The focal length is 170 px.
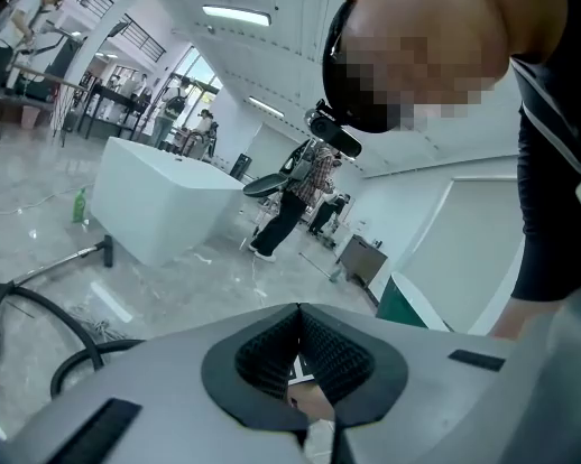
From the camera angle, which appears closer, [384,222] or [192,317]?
[192,317]

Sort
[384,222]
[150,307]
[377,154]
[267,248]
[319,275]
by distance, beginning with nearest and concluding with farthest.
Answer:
[150,307], [267,248], [319,275], [384,222], [377,154]

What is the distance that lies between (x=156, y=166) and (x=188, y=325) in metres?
0.893

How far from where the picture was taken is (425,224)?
2.403 m

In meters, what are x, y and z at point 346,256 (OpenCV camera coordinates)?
(1.152, 0.510, 3.417)

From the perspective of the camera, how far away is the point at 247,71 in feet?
10.571

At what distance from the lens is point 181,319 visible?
75.5cm

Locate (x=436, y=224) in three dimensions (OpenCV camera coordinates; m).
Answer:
(2.384, -0.096, 2.238)

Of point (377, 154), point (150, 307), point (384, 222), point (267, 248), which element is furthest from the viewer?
point (377, 154)

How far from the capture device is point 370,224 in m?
3.986

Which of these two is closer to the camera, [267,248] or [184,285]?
[184,285]

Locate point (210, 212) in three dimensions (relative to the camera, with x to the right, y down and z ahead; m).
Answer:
(-0.653, -0.156, 1.310)

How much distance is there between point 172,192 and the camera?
2.558ft

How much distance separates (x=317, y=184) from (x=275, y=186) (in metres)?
0.425

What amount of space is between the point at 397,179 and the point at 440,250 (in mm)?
2399

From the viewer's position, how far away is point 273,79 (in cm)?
313.9

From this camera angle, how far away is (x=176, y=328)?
69.9 cm

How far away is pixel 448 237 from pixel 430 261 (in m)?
0.461

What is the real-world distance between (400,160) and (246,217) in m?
3.886

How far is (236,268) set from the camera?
147.6cm

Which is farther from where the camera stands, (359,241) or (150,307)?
(359,241)

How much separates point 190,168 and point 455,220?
339.5 cm

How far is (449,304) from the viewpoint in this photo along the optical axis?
60.06 inches
